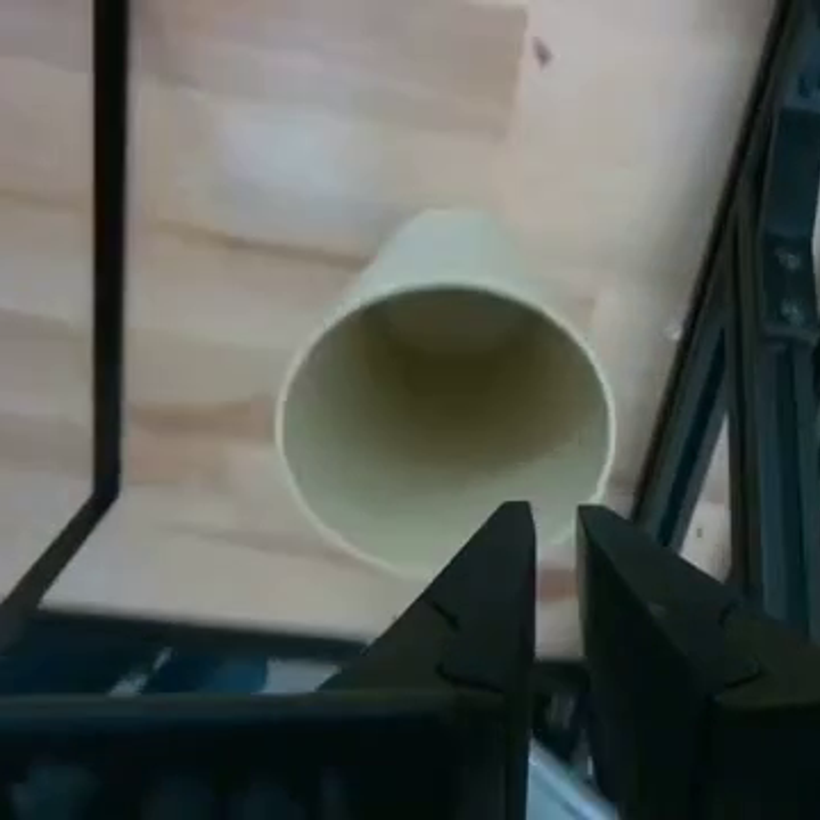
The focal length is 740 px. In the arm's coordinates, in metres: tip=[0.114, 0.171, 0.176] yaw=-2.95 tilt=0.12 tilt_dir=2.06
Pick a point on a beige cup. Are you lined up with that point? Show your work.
Beige cup: pixel (431, 354)
Where the gripper would land: (513, 219)
Error right in the image ~ -0.032 m
Error up in the image ~ -0.050 m
Image right, in the arm's axes = (cos(yaw), sin(yaw)) = (cos(-2.95), sin(-2.95)) = (-0.982, -0.190)
Image up, in the arm's axes = (-sin(yaw), cos(yaw)) = (0.190, -0.982)
Move = error right * image right + error up * image up = -0.032 * (-0.982, -0.190) + (-0.050) * (0.190, -0.982) = (0.022, 0.055) m
Goal = tip + move = (0.114, 0.171) + (0.022, 0.055) = (0.136, 0.226) m
Length of the move = sqrt(0.022**2 + 0.055**2) = 0.059 m
Lined up (within 0.02 m)? 0.059 >= 0.02, so no
